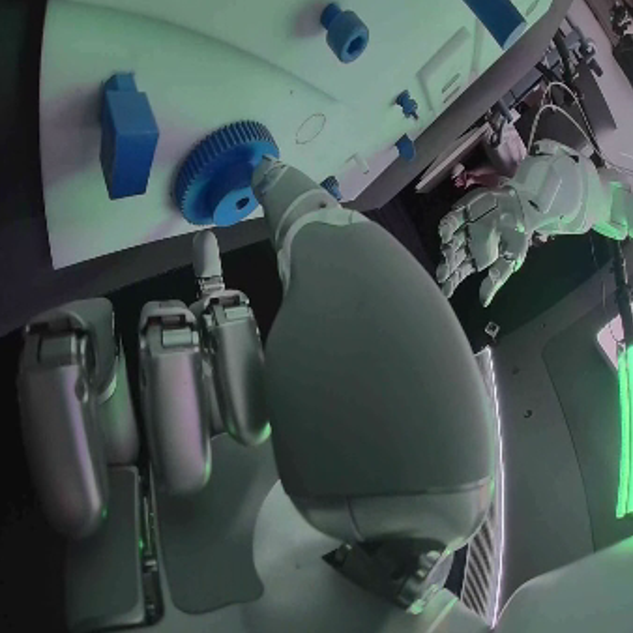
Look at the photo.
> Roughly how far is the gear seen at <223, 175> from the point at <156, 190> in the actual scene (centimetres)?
Estimated: 3.5 centimetres.
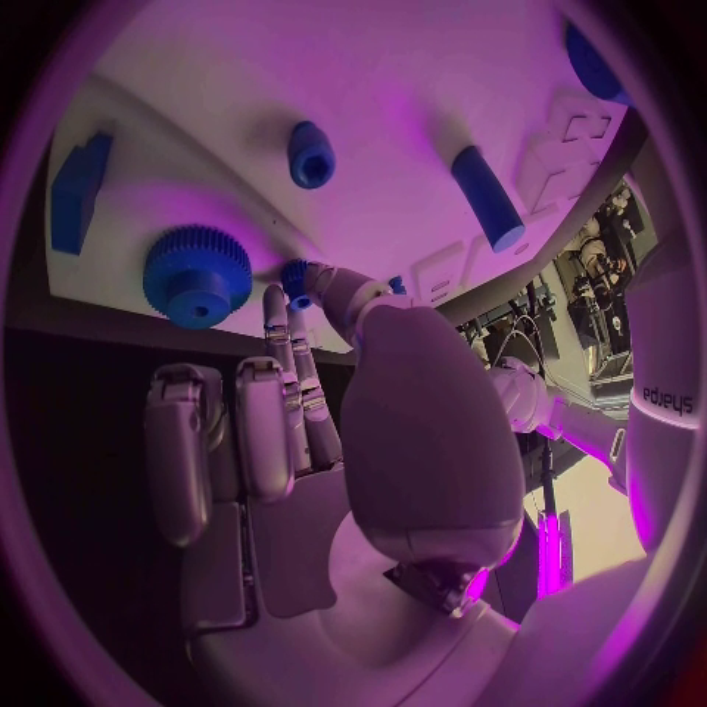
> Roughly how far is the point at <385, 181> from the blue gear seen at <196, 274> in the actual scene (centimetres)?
Estimated: 9.4 centimetres.
